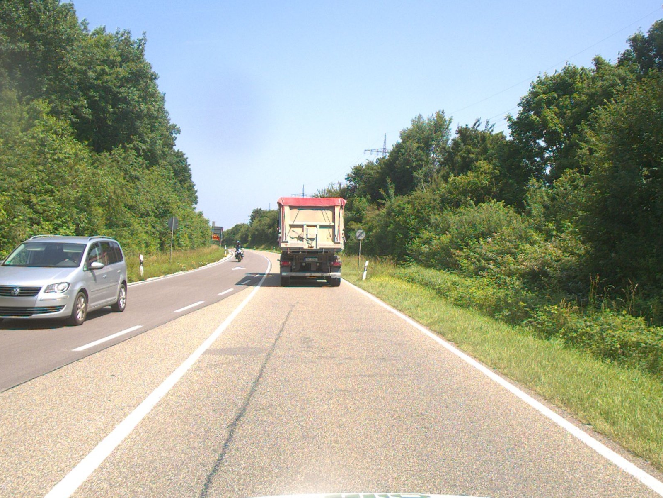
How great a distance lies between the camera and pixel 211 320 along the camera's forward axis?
14.5 m

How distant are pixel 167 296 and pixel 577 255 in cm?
1276

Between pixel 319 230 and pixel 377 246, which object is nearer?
pixel 319 230

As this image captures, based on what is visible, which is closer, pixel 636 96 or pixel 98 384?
pixel 98 384

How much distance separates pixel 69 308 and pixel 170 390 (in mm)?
6648

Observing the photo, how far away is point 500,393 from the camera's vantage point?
24.3 ft

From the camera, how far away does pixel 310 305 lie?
18.3 meters

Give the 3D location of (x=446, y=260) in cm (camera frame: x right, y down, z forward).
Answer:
(564, 55, 3257)

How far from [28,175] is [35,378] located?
2040cm

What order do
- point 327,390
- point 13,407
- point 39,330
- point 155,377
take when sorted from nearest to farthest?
point 13,407 < point 327,390 < point 155,377 < point 39,330

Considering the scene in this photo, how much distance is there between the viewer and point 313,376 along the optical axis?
322 inches

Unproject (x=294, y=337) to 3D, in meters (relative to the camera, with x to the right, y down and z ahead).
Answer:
(-0.65, 1.47, 11.77)

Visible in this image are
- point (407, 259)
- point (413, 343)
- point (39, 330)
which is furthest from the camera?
point (407, 259)

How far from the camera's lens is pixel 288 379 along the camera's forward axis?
7973mm

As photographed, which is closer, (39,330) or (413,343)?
(413,343)

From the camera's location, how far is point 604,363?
8.88 meters

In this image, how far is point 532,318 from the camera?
1478 centimetres

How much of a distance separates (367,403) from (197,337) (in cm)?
555

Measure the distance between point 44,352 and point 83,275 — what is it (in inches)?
153

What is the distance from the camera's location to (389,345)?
10.9 meters

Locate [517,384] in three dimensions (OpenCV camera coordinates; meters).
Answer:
(2.21, 1.53, 7.90)

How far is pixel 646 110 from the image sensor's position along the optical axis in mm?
14979

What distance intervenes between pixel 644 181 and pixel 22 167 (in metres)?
22.6
